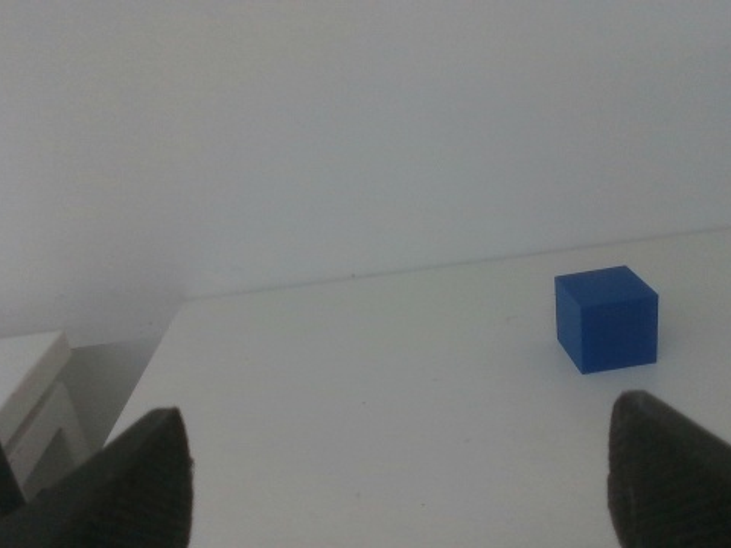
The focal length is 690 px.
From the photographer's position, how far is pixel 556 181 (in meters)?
0.599

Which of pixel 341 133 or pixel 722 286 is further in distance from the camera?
pixel 341 133

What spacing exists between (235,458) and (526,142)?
353mm

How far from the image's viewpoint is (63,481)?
94 millimetres

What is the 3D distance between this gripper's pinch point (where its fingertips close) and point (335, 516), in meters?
0.254

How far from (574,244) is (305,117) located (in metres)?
0.266

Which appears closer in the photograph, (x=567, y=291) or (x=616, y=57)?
(x=567, y=291)

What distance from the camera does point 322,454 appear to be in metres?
0.402

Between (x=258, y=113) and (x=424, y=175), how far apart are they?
0.148 meters

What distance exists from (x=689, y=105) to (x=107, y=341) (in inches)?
21.89

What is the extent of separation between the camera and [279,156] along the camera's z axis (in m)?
0.585

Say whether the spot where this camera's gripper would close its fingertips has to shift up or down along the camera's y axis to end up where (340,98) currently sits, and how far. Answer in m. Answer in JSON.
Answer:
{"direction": "up", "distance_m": 0.175}

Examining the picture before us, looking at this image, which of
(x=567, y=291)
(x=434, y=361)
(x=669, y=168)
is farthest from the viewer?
(x=669, y=168)

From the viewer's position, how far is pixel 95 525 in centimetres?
8.7

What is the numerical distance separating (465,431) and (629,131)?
32.5 centimetres

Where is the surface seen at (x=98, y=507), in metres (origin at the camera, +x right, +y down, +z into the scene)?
(-0.033, 0.029, 0.088)

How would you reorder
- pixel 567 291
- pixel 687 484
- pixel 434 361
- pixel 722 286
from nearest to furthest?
pixel 687 484
pixel 567 291
pixel 434 361
pixel 722 286

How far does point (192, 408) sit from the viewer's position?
1.538ft

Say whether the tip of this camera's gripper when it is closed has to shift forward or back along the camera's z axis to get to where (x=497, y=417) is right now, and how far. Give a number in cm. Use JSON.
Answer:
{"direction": "forward", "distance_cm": 29.0}

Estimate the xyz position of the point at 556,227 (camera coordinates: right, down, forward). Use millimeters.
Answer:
(171, -42, 616)

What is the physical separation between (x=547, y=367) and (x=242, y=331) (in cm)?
24.8

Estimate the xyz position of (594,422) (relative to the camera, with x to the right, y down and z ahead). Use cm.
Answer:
(13.1, 8.5, 39.3)

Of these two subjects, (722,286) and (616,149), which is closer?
(722,286)

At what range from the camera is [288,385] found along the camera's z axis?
1.569 feet

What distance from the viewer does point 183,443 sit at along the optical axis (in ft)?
0.385

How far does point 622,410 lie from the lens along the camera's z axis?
0.360ft

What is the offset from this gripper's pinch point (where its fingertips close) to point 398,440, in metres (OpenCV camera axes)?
(0.012, 0.067, 0.284)
